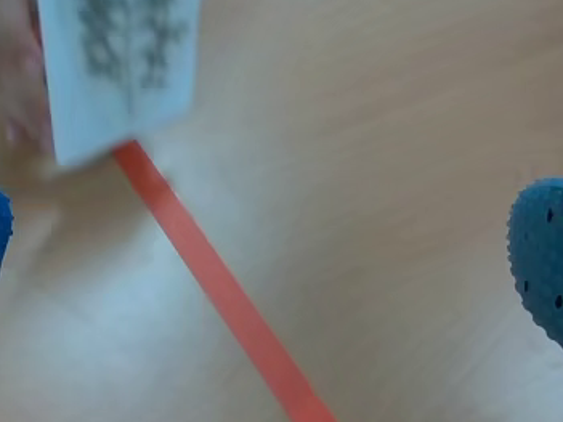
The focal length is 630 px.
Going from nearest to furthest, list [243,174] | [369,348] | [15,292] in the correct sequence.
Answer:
[15,292]
[369,348]
[243,174]

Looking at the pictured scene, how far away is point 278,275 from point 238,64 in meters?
0.170

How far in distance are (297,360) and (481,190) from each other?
0.189 m

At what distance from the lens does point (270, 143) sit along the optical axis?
41.6 cm

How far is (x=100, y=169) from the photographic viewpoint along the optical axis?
0.368m

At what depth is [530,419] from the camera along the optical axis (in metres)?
0.354

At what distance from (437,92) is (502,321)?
0.612 ft

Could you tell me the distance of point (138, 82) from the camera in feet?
1.057

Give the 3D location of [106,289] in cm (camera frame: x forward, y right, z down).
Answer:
(32.7, -9.2, 4.1)

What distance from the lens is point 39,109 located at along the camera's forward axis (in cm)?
32.3

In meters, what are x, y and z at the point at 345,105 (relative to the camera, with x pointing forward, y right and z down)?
(0.455, 0.045, -0.076)

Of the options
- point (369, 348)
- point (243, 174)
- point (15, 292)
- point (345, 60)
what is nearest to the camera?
point (15, 292)

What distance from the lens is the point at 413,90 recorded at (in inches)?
19.03

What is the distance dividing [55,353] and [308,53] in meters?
0.290

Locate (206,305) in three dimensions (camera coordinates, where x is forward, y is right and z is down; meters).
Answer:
(0.338, -0.041, 0.050)

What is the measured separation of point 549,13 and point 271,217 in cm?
37.8

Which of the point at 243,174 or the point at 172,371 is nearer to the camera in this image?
the point at 172,371

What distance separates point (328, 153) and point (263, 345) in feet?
0.481

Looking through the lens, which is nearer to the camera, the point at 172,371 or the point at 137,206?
the point at 172,371

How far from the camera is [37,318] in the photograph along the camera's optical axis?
0.308m

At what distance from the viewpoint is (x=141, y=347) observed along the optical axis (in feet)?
1.036

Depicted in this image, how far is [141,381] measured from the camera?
0.307 metres

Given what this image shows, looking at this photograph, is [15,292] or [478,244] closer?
[15,292]
